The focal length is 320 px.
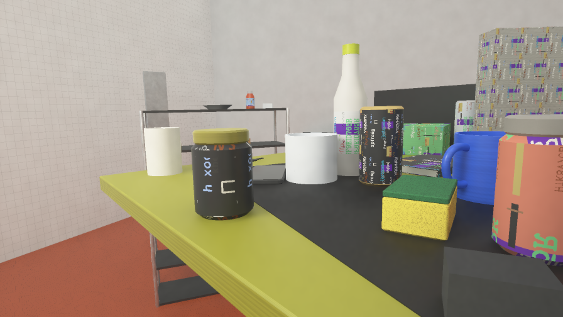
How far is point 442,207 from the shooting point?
0.283 m

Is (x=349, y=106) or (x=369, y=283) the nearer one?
(x=369, y=283)

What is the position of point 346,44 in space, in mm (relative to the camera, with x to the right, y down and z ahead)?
(113, -198, 561)

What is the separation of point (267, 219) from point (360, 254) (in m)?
0.123

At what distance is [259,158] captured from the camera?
2.651 ft

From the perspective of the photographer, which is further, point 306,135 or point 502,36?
point 502,36

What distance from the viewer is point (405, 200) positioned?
0.985ft

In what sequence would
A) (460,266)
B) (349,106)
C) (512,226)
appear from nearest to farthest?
(460,266) → (512,226) → (349,106)

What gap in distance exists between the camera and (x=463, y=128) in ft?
2.532

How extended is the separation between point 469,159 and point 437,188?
12.4 centimetres

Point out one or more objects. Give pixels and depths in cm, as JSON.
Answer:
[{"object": "can", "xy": [381, 144], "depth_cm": 48.0}, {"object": "jar", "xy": [222, 173], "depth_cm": 34.6}, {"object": "mug", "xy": [163, 151], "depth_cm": 61.4}]

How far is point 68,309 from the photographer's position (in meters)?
1.696

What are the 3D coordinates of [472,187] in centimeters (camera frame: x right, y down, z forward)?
(23.9, 3.7, 40.3)

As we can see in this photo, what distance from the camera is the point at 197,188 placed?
358 millimetres

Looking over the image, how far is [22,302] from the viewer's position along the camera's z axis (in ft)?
5.820

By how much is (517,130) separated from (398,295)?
0.515ft

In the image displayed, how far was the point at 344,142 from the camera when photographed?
57.1 centimetres

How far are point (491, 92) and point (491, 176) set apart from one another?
0.380m
